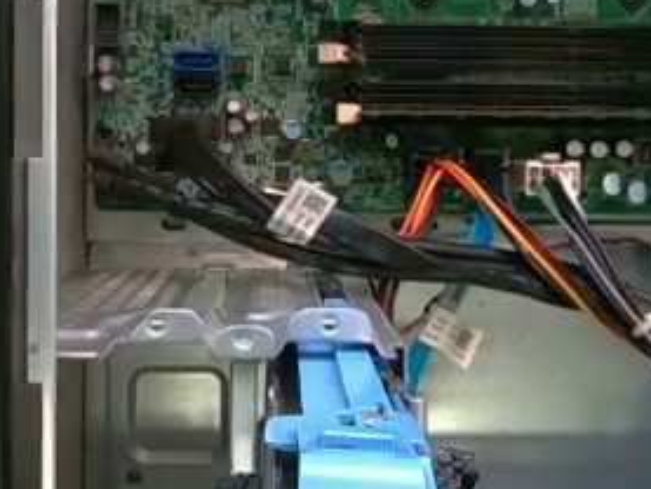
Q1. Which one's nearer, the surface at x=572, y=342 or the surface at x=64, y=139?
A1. The surface at x=64, y=139.

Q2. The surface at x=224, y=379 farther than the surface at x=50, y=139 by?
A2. 17.4 centimetres.

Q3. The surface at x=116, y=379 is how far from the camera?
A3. 35.2 centimetres.

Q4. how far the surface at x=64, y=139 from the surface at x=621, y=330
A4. 18.0 centimetres.

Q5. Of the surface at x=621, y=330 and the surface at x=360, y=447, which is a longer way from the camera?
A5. The surface at x=621, y=330.

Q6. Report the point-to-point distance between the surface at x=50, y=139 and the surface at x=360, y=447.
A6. 8.9 centimetres.

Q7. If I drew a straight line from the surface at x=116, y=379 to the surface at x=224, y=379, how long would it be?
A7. 4.0 centimetres.

